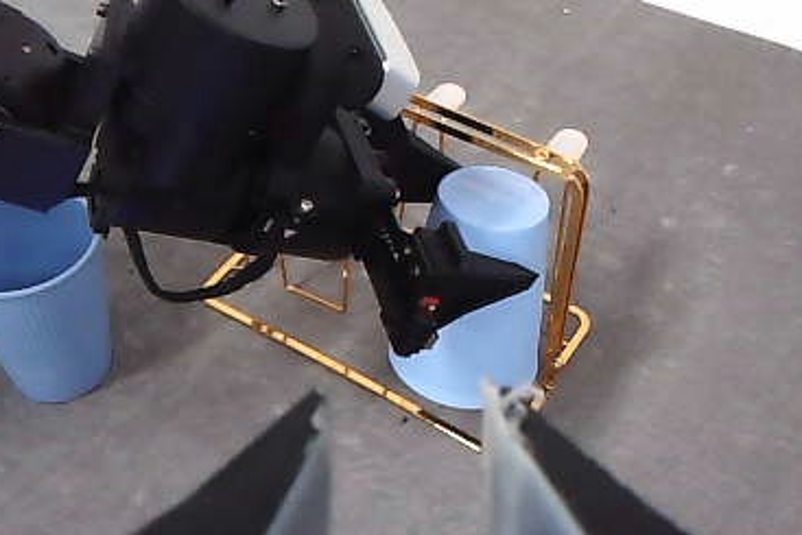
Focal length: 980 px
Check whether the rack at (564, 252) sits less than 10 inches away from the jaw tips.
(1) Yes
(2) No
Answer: (2)
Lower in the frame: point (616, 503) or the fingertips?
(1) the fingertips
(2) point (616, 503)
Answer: (2)
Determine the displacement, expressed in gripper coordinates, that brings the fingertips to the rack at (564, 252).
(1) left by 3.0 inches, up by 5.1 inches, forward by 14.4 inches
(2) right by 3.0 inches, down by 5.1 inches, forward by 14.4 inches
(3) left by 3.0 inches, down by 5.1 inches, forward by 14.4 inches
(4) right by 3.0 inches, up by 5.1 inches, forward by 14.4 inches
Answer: (2)
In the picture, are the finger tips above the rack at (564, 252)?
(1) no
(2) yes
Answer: (1)
